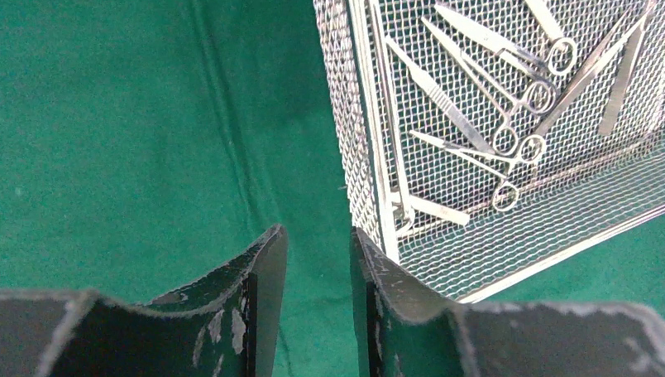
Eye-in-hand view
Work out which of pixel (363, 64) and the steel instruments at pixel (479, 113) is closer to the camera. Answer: pixel (363, 64)
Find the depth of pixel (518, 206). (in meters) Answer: 0.288 m
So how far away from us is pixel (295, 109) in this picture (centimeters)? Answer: 21.0 cm
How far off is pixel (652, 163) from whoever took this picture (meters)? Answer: 0.313 m
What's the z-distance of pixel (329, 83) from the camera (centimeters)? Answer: 21.1 cm
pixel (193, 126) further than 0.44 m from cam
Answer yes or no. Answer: no
